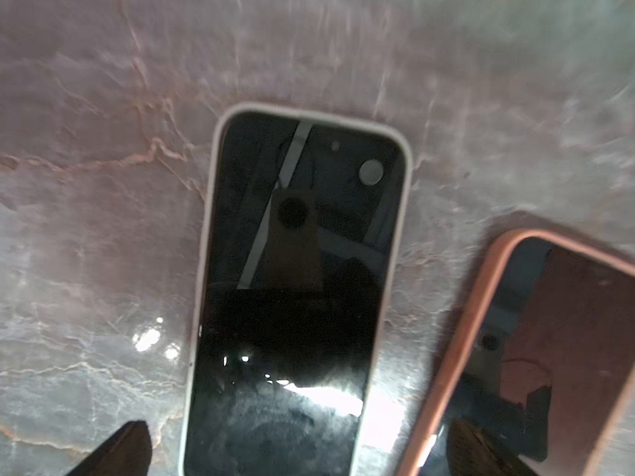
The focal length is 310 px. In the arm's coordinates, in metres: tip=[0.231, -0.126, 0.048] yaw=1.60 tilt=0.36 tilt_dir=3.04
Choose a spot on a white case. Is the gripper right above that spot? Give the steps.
White case: at (291, 294)
Where the gripper would land: (295, 380)
Error right in the picture ≈ -0.001 m
Error up in the picture ≈ 0.034 m
Picture right, in the arm's axes = (cos(yaw), sin(yaw)) = (cos(1.60), sin(1.60)) = (-0.029, 1.000)
Picture up, in the arm's axes = (-sin(yaw), cos(yaw)) = (-1.000, -0.029)
Move = error right × picture right + error up × picture up = -0.001 × (-0.029, 1.000) + 0.034 × (-1.000, -0.029) = (-0.034, -0.002) m
Target = tip + move = (0.231, -0.126) + (-0.034, -0.002) = (0.197, -0.128) m
Distance to move = √((-0.034)² + (-0.002)²) = 0.034 m
Lined up (within 0.02 m)? 0.034 ≥ 0.02, so no
